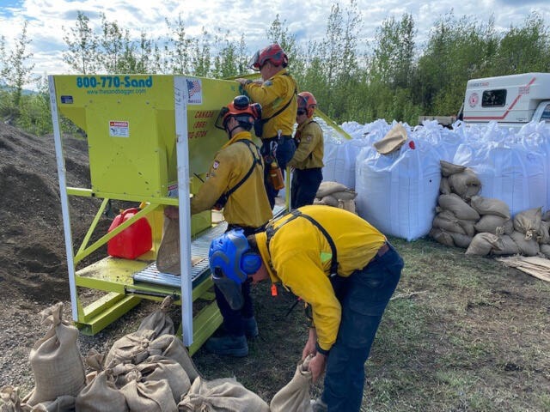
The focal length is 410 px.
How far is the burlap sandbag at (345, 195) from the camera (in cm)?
591.6
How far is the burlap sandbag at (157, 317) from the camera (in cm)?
282.0
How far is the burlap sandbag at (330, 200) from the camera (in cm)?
590.6
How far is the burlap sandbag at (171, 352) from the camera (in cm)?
253.3
